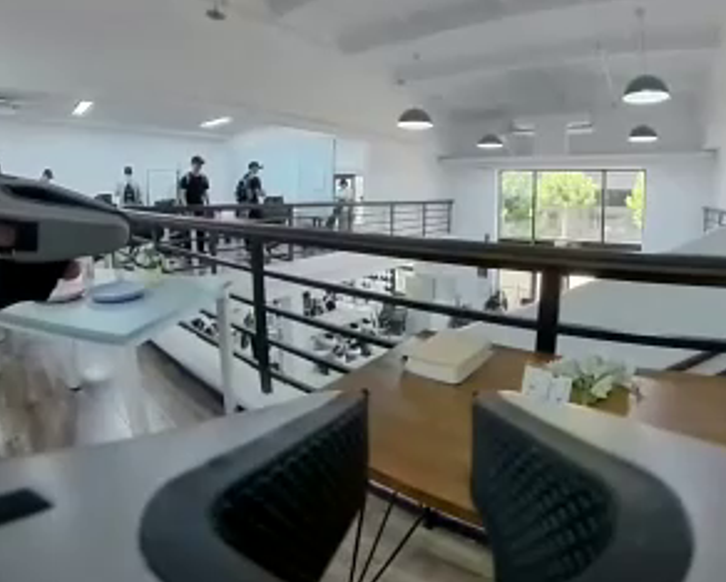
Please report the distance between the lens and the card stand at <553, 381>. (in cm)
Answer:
60.6 centimetres, roughly.
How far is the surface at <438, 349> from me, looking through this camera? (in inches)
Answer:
It's about 37.9 inches away.
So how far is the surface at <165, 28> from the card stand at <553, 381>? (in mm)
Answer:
Approximately 5940 millimetres.
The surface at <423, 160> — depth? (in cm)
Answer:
Close to 597.5 centimetres.
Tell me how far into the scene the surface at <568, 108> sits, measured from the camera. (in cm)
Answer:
Somewhere near 524.4 centimetres.
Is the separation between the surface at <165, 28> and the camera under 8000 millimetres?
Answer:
Yep
